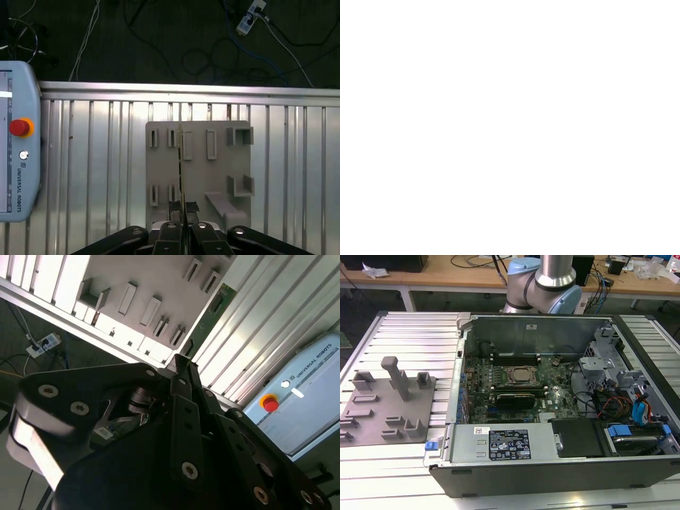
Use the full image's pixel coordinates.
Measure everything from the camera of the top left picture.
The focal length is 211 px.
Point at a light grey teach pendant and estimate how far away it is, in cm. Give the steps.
Pixel: (21, 176)
Edge pixels: (20, 61), (20, 221)
Size in pixels = 221 − 61 = 160 px
Actual size ≈ 29.4 cm
Distance = focal length × actual size ÷ size in pixels = 211 × 29.4 ÷ 160 = 38.8 cm
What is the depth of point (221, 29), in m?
1.28
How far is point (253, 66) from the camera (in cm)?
127.7
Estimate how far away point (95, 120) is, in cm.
42.1
